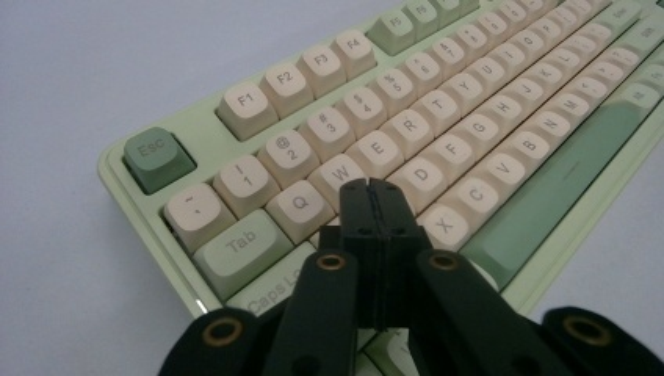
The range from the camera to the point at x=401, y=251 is 7.6 centimetres.
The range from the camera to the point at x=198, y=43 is 20.5 centimetres.
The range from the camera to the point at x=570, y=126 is 14.9 centimetres.
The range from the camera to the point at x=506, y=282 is 11.3 centimetres.
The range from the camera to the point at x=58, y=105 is 17.3 centimetres.
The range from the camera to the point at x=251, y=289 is 10.2 centimetres.
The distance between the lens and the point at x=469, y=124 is 14.3 centimetres.
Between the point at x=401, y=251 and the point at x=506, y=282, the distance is 5.9 centimetres.
